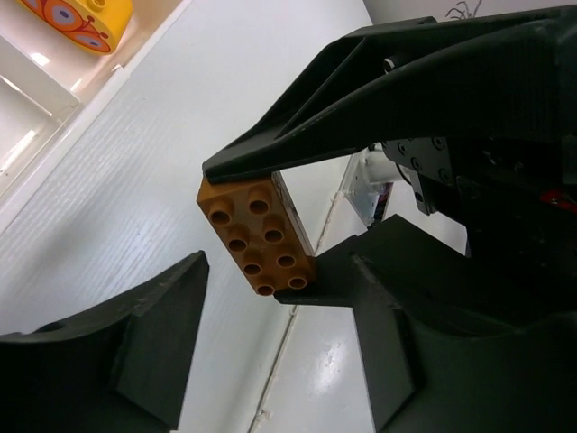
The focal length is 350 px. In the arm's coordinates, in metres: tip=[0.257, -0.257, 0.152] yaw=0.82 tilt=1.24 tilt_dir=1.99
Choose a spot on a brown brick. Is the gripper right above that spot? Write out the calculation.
Brown brick: pixel (257, 234)
Going straight down, the gripper lands at: (261, 261)
Gap right in the picture ≈ -0.009 m
Gap up in the picture ≈ 0.011 m
Picture right, in the arm's axes = (cos(yaw), sin(yaw)) = (cos(0.82), sin(0.82)) = (0.682, 0.731)
Picture up, in the arm's axes = (-sin(yaw), cos(yaw)) = (-0.731, 0.682)
Move = gap right × picture right + gap up × picture up = -0.009 × (0.682, 0.731) + 0.011 × (-0.731, 0.682) = (-0.014, 0.001) m
Target = tip + move = (0.257, -0.257) + (-0.014, 0.001) = (0.243, -0.256) m
Length of the move = √((-0.014)² + 0.001²) = 0.014 m
Lined up (within 0.02 m)? 0.014 < 0.02, so yes
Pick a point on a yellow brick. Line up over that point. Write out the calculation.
Yellow brick: pixel (80, 16)
Going straight down, the gripper lands at: (261, 261)
Gap right in the picture ≈ -0.052 m
Gap up in the picture ≈ 0.147 m
Picture right, in the arm's axes = (cos(yaw), sin(yaw)) = (cos(0.82), sin(0.82)) = (0.682, 0.731)
Picture up, in the arm's axes = (-sin(yaw), cos(yaw)) = (-0.731, 0.682)
Move = gap right × picture right + gap up × picture up = -0.052 × (0.682, 0.731) + 0.147 × (-0.731, 0.682) = (-0.143, 0.062) m
Target = tip + move = (0.257, -0.257) + (-0.143, 0.062) = (0.114, -0.195) m
Length of the move = √((-0.143)² + 0.062²) = 0.156 m
Lined up to begin with (within 0.02 m)? 0.156 ≥ 0.02, so no
